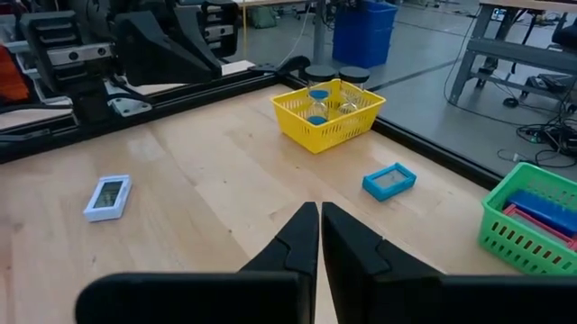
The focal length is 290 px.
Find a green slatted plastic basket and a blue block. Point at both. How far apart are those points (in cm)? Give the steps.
Green slatted plastic basket: at (534, 252), depth ≈ 26.0 cm
Blue block: at (381, 192), depth ≈ 35.6 cm
Offset in the image plane ≈ 11.7 cm
Depth offset = 35.6 − 26.0 = 9.6 cm
Distance = √(offset in the image plane² + depth offset²) = √(11.7² + 9.6²) = 15.1 cm
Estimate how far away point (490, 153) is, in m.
1.789
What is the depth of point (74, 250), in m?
0.297
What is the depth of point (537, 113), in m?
2.218
